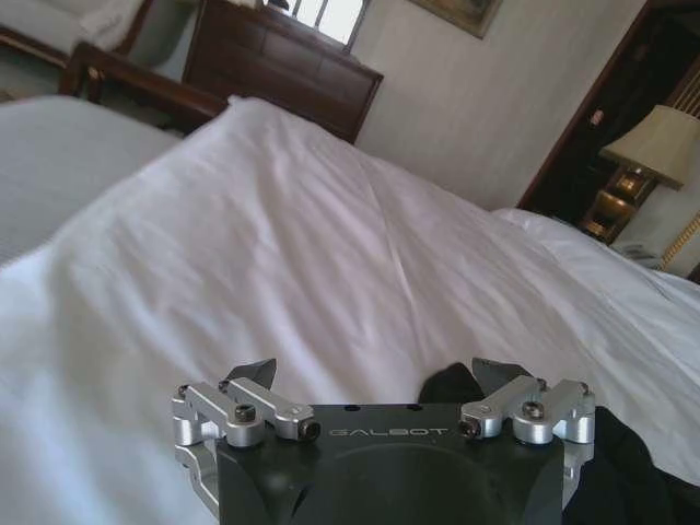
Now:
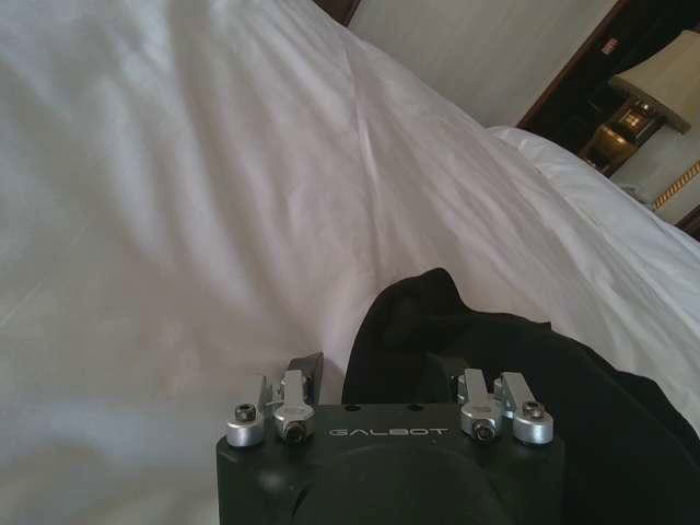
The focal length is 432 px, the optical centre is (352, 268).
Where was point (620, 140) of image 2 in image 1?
[620, 202]
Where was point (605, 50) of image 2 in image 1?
[593, 121]
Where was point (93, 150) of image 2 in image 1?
[266, 319]
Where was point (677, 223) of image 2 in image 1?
[688, 275]
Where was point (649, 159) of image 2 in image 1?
[651, 215]
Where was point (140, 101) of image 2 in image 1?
[273, 279]
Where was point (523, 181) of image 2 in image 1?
[526, 265]
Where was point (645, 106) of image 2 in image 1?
[637, 170]
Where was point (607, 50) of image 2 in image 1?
[595, 121]
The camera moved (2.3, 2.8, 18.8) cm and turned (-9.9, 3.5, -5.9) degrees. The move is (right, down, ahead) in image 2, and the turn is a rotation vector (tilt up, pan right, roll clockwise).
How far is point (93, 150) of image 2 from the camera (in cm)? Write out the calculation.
Same point in image 1: (266, 319)
Lens distortion: small
Corrected for the turn = (266, 319) rotated by (9.9, -3.5, 5.9) degrees = (238, 234)
Disparity in x = 238 - 93 = 145 px
Pixels from centre = 238 - 352 = -114 px
Depth = (focal length * move right - pixels from centre * move ahead) / disparity = (432 * 2.3 - (-114) * 18.8) / 145 = (993.6 - (-2143.2)) / 145 = 3136.8 / 145 = 21.6 cm
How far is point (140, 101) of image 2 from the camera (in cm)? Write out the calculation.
Same point in image 1: (273, 279)
Lens distortion: small
Corrected for the turn = (273, 279) rotated by (9.9, -3.5, 5.9) degrees = (247, 194)
Disparity in x = 247 - 140 = 107 px
Pixels from centre = 247 - 352 = -105 px
Depth = (focal length * move right - pixels from centre * move ahead) / disparity = (432 * 2.3 - (-105) * 18.8) / 107 = (993.6 - (-1974)) / 107 = 2967.6 / 107 = 27.7 cm
